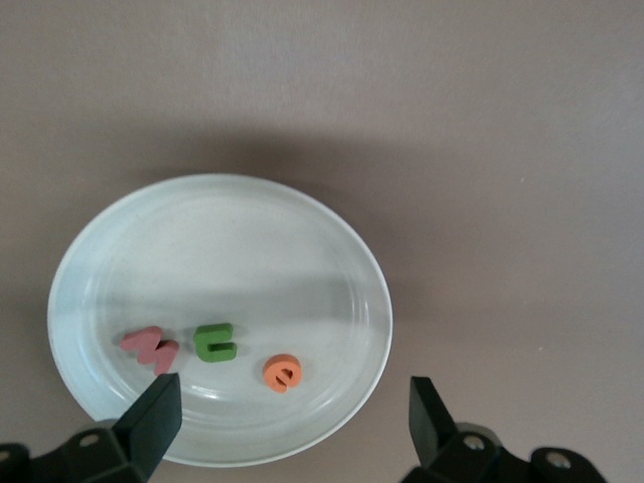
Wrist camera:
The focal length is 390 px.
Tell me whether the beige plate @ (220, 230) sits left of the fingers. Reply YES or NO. YES
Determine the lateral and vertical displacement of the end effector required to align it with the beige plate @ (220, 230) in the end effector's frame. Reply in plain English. It's 0.050 metres left and 0.059 metres up.
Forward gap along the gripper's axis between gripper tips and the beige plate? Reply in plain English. 0.076 metres or so.
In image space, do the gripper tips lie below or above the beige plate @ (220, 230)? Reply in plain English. The gripper tips appear below the beige plate @ (220, 230) in the camera image.
